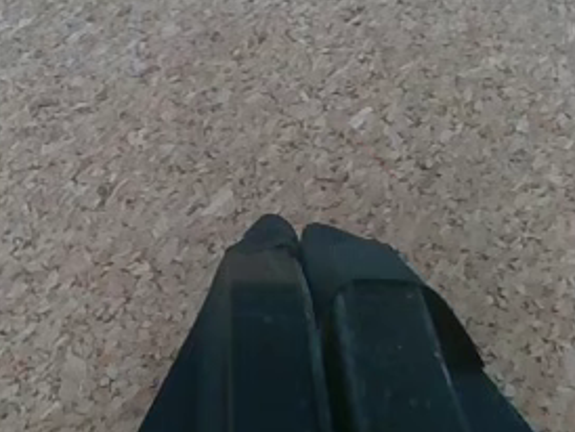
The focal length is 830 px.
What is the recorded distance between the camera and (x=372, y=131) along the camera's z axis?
12.3cm

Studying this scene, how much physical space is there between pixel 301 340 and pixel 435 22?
3.19 inches

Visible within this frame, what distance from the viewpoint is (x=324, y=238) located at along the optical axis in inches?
4.07

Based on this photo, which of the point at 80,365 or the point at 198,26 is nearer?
the point at 80,365

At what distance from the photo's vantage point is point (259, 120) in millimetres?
126

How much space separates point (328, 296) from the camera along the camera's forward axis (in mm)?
82

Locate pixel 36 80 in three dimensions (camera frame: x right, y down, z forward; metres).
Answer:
(-0.041, -0.022, 0.133)

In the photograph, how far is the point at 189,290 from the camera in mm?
108

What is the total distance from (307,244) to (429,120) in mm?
36

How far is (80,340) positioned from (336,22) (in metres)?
0.07

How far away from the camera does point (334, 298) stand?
0.08 meters

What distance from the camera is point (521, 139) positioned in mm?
121

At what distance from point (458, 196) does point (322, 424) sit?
59 millimetres

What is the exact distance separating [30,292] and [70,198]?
0.053ft

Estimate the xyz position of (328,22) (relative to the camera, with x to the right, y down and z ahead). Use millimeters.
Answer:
(7, -33, 138)

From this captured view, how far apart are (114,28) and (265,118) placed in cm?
3.5

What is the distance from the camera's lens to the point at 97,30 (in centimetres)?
14.0

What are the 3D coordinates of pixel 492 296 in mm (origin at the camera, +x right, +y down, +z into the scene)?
(25, 10, 106)

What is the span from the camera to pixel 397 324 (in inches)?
2.99
